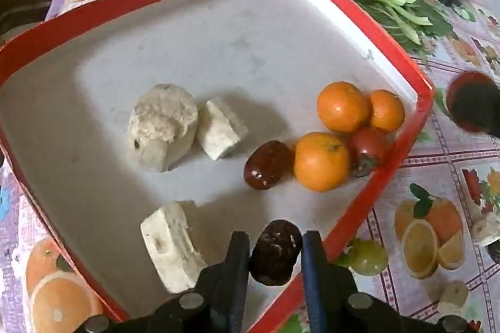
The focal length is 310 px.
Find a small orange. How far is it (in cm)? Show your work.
Location: (322, 157)
Opposite edges: (319, 191), (325, 133)
Size in pixels = sqrt((325 - 319)**2 + (191 - 133)**2) = 58 px
Physical size ~ 3.4 cm
Distance from the camera = focal length * physical size / size in pixels = 310 * 3.4 / 58 = 18.2 cm
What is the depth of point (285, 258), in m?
0.115
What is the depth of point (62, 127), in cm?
14.3
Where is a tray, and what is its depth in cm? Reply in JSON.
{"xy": [259, 33], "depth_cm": 23.7}
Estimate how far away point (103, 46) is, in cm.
17.5
